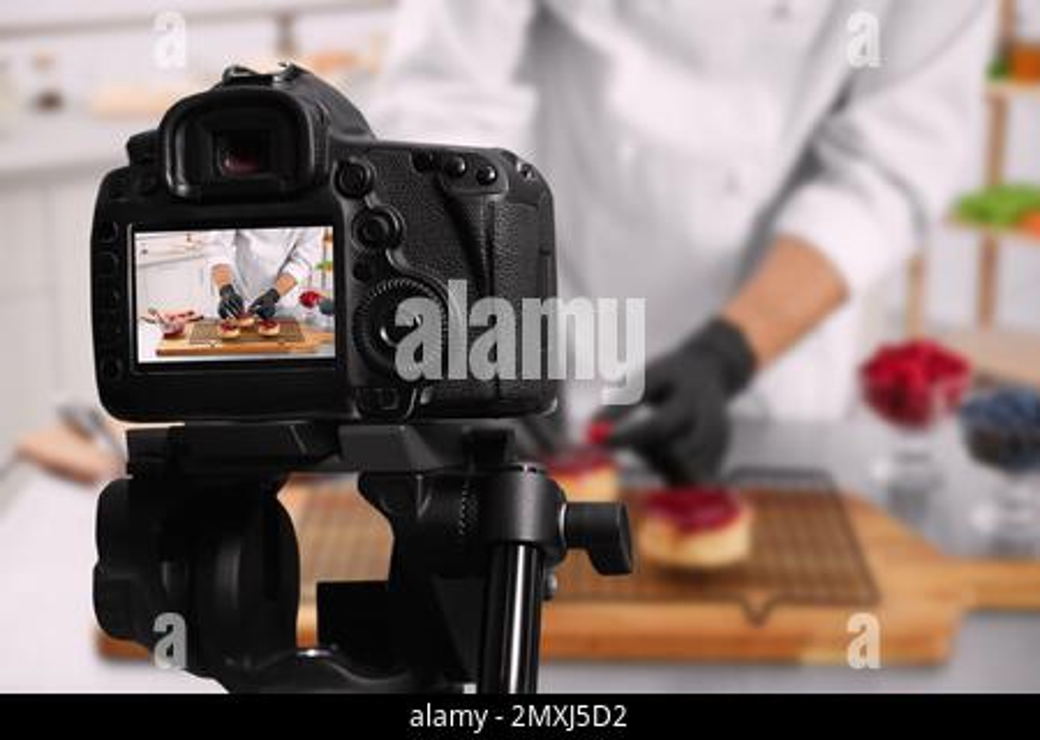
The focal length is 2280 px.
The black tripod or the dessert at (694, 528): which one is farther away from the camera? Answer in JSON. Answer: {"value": "dessert"}
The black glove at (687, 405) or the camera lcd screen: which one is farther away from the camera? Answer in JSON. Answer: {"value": "black glove"}
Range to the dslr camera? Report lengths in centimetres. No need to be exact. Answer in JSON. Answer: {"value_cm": 77}
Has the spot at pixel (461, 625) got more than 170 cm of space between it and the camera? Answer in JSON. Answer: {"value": false}
